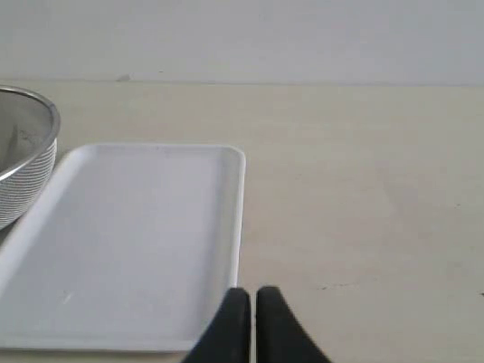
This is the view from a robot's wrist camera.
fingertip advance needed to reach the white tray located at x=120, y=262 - 22cm
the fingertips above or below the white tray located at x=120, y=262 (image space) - below
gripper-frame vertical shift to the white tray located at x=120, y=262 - 10cm down
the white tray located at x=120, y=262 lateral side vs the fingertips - left
